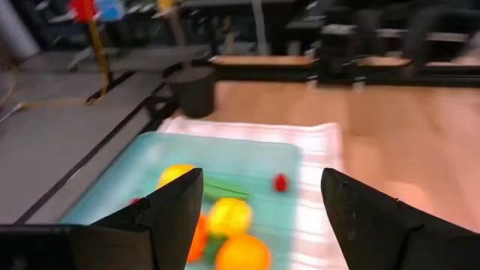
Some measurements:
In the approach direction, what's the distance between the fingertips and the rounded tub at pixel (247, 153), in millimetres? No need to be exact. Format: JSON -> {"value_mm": 295}
